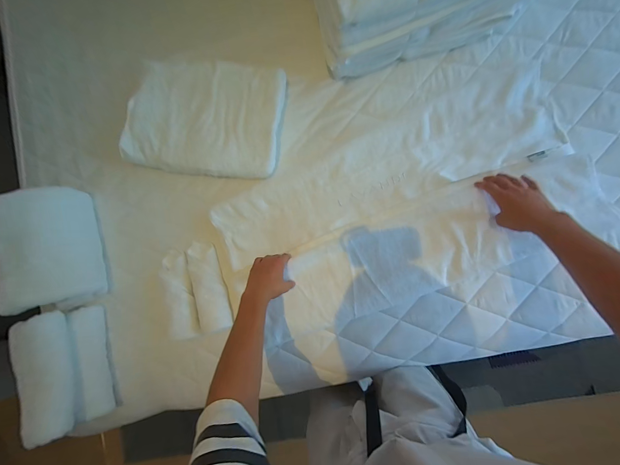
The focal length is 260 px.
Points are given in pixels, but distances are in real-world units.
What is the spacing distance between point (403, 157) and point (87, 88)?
3.078 ft

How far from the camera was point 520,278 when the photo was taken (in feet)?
1.831

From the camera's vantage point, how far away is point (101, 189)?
0.745m

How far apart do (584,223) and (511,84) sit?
32.5cm

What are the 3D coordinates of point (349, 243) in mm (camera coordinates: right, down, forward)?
(90, 25, 596)

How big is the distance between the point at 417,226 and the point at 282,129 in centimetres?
40.5

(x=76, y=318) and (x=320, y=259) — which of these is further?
(x=76, y=318)

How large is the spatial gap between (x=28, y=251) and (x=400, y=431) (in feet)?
2.914

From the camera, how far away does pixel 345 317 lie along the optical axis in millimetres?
583

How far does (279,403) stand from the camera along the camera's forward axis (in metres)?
1.262

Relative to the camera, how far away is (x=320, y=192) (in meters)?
0.616

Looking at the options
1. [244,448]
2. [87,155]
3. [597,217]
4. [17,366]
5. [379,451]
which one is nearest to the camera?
[244,448]

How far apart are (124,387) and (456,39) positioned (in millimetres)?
1192

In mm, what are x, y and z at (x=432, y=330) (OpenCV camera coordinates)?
(268, 216, 577)

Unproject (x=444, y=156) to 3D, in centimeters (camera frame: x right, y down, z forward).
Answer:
(29.5, -16.7, 57.7)

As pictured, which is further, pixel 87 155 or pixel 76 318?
pixel 87 155

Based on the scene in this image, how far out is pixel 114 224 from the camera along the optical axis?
72.8 centimetres

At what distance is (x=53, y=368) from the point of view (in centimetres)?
61.4

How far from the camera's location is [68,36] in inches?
30.41

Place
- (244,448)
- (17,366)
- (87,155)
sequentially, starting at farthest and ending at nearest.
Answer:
(87,155) > (17,366) > (244,448)

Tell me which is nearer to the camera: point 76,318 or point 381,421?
point 381,421

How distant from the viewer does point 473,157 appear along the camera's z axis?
575 mm

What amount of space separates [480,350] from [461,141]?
0.462 metres
